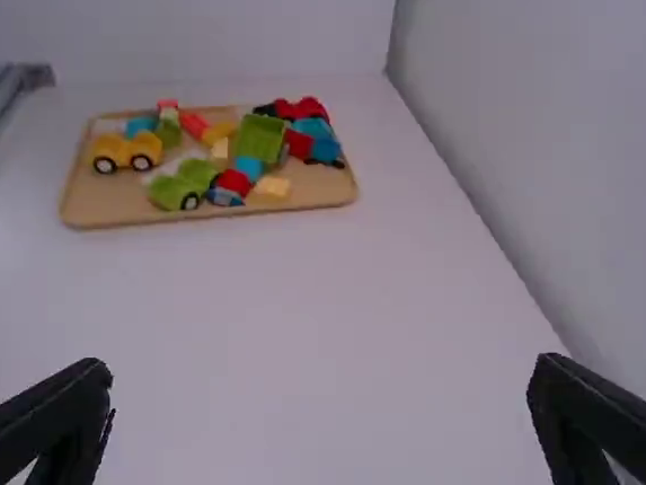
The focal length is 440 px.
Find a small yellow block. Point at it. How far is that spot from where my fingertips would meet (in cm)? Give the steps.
Where the fingertips would meet: pixel (322, 381), depth: about 9.5 cm
Small yellow block: pixel (274, 186), depth: about 57.6 cm
Ahead = object depth - fingertip depth = 57.6 - 9.5 = 48.1 cm
Right of the fingertips: about -5.9 cm
Down from the fingertips: about -7.8 cm
Straight-line distance = sqrt(ahead^2 + right^2 + down^2) = sqrt(48.1^2 + (-5.9)^2 + (-7.8)^2) = 49.1 cm
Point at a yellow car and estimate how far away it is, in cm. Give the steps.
Position in the image: (139, 152)
Opposite edges: (91, 155), (163, 148)
Size in pixels = sqrt((163 - 91)^2 + (155 - 148)^2) = 72 px
Physical size: about 9.3 cm
Distance from the camera = focal length * physical size / size in pixels = 440 * 9.3 / 72 = 56.8 cm
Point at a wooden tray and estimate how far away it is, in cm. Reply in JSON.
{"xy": [96, 200], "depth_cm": 56.2}
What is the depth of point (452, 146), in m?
0.689
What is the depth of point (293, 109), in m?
0.711
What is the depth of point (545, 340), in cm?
45.4
